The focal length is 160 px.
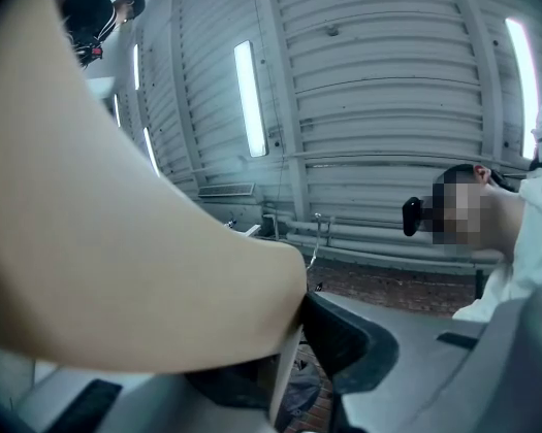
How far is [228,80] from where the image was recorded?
167.9 cm

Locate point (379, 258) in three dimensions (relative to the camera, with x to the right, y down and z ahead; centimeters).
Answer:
(99.7, 39.3, 122.7)

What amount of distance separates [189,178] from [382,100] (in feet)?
10.970

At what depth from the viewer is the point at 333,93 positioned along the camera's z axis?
120.5 centimetres

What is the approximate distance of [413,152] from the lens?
40.33 inches

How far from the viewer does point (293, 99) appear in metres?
1.365

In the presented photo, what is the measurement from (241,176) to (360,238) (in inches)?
71.38

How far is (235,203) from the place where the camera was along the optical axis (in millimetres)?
2196

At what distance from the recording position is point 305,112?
1441mm

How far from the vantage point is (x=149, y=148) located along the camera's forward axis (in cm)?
286.4

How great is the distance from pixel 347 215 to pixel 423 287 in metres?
1.075

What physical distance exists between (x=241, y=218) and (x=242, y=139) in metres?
1.079

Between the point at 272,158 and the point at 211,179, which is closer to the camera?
the point at 272,158

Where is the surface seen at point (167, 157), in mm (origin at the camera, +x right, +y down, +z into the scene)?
(-2395, -1355, 3173)

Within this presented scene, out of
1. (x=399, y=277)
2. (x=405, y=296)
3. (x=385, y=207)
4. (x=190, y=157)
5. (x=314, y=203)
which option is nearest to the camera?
(x=405, y=296)

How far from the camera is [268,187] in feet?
6.935

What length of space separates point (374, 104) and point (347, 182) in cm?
82.1

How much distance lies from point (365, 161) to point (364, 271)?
1.098m

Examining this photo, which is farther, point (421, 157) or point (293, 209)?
point (293, 209)

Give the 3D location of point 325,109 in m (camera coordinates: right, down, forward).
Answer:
(0.528, -1.072, 1.319)

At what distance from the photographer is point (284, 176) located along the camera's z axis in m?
1.916

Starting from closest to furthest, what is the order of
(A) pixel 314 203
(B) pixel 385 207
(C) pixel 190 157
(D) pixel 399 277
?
(D) pixel 399 277, (B) pixel 385 207, (A) pixel 314 203, (C) pixel 190 157

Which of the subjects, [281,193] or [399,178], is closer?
[399,178]
